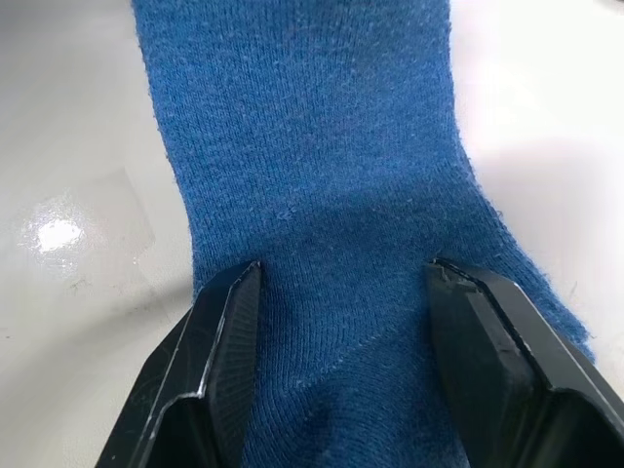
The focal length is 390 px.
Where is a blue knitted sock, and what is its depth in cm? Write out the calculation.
Pixel: (304, 112)
Edge pixels: (194, 262), (476, 183)
Apparent size = √((476 − 194)² + (262 − 183)²) = 293 px
True size ≈ 7.8 cm
Depth = focal length × true size ÷ apparent size = 390 × 7.8 ÷ 293 = 10.4 cm
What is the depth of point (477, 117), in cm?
11.2
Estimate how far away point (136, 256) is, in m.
0.103
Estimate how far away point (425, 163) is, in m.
0.103
